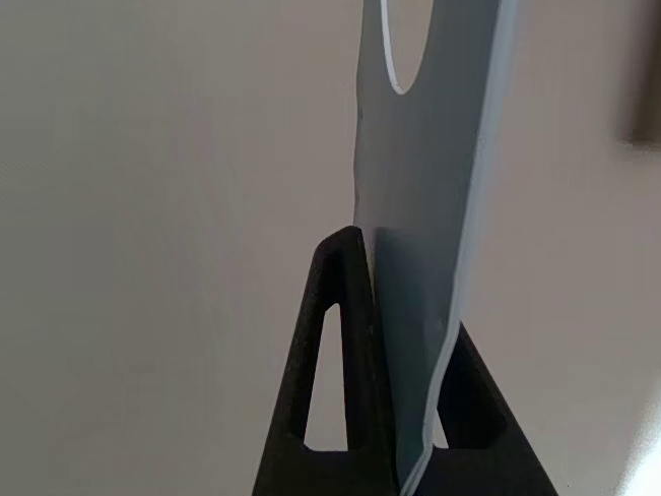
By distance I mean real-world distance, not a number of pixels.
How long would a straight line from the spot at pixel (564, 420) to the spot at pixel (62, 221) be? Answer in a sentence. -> A string stretched from the spot at pixel (564, 420) to the spot at pixel (62, 221) would measure 0.341m.
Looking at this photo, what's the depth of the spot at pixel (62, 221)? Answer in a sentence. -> The camera sees the spot at pixel (62, 221) at a depth of 0.219m.
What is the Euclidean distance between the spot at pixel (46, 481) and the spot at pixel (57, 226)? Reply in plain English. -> Straight-line distance, the spot at pixel (46, 481) to the spot at pixel (57, 226): 0.120m.
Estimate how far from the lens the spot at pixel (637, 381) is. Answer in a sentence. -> The spot at pixel (637, 381) sits 0.445m from the camera.
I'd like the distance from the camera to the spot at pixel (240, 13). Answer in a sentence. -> The spot at pixel (240, 13) has a depth from the camera of 0.213m.
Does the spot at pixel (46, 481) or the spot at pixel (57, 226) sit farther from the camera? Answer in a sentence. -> Comparing the spot at pixel (46, 481) with the spot at pixel (57, 226), the object at greater depth is the spot at pixel (46, 481).
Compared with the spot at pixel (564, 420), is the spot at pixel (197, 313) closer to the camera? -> yes
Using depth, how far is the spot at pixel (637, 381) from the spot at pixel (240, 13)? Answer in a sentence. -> A string stretched from the spot at pixel (637, 381) to the spot at pixel (240, 13) would measure 0.368m.
